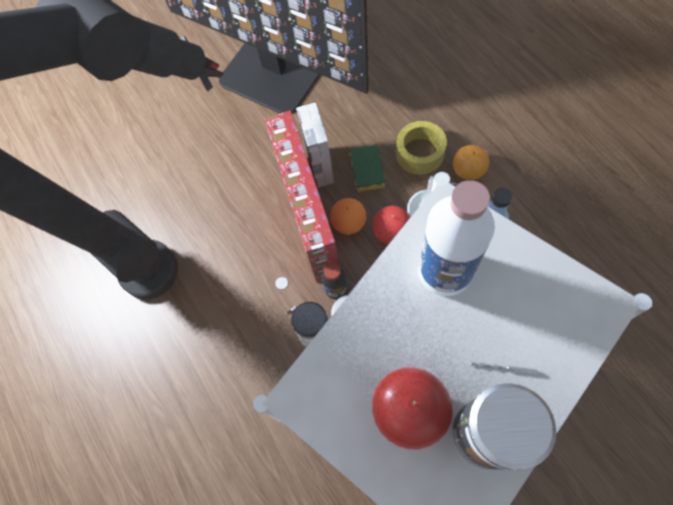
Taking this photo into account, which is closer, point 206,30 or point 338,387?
point 338,387

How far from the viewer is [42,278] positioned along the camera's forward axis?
119.5cm

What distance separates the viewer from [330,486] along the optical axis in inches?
39.60

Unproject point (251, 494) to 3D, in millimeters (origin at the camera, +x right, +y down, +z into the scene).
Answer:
(-155, 443, 1009)

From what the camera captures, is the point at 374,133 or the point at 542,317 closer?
the point at 542,317

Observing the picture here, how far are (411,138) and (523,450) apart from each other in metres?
0.901

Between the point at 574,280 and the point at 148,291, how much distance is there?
2.715 feet

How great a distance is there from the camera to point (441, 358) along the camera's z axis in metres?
0.591

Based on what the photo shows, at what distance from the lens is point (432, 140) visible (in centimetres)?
124.0

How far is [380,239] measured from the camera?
1137 mm

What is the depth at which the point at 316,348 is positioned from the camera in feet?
1.978

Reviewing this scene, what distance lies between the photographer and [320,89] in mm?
1323

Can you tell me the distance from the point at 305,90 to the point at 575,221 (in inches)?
26.06

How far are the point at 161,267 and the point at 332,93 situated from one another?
0.567 meters

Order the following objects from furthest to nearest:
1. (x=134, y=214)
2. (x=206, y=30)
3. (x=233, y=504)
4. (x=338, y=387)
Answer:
(x=206, y=30)
(x=134, y=214)
(x=233, y=504)
(x=338, y=387)

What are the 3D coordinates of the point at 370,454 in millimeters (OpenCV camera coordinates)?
(33, 203, 561)

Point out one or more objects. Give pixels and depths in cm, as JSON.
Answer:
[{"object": "sponge", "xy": [367, 168], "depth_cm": 120.7}, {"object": "can", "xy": [505, 429], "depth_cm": 44.7}]

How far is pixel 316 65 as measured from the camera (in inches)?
47.31
